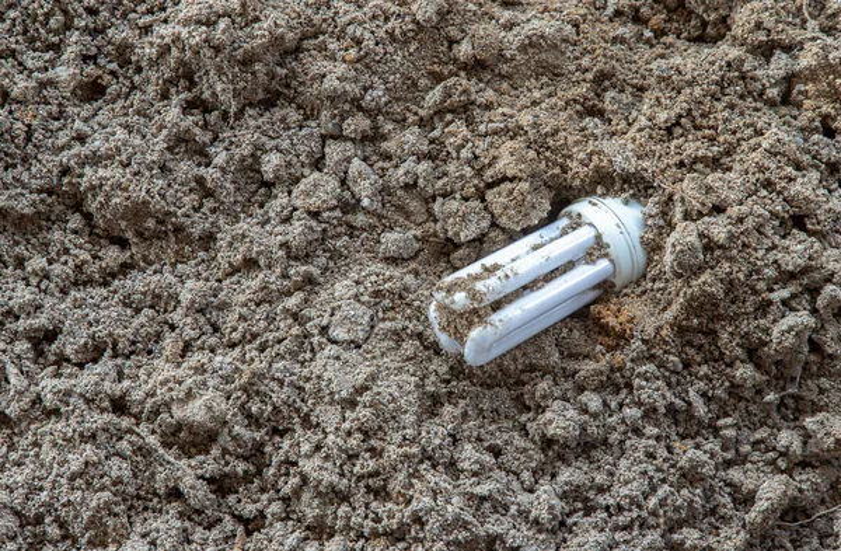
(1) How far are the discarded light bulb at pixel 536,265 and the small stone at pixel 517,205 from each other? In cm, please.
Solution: about 4.8 centimetres
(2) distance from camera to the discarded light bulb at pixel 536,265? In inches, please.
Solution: about 24.9 inches
